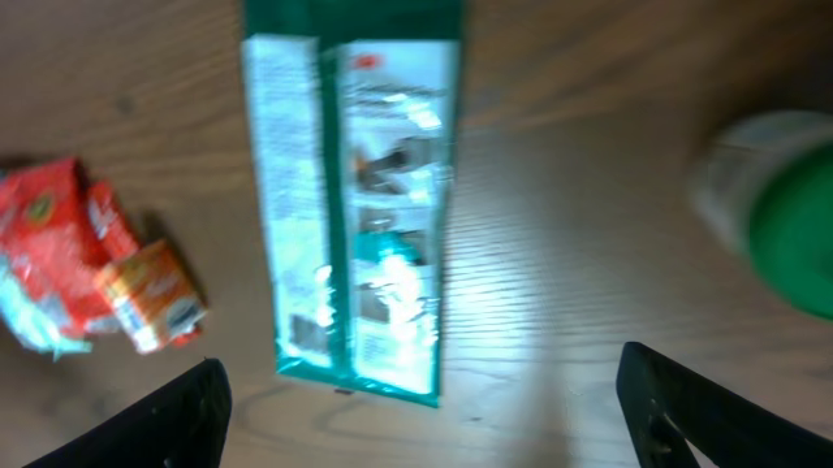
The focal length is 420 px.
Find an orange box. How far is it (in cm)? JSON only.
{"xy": [146, 286], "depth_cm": 32.4}
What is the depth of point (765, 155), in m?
0.16
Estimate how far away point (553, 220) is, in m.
0.25
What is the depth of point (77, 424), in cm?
51.8
